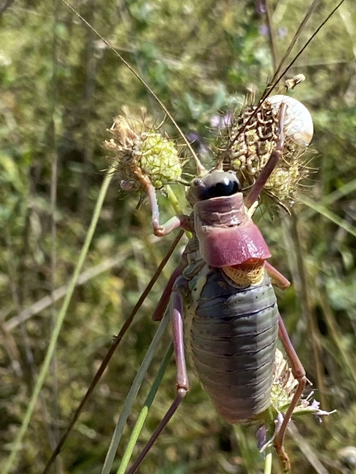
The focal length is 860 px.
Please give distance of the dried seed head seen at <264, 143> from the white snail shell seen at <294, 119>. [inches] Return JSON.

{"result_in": 0.2}

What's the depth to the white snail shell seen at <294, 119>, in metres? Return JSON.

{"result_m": 0.107}

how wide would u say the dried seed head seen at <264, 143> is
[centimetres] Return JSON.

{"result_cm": 1.2}

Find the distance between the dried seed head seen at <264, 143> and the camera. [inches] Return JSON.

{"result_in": 4.2}

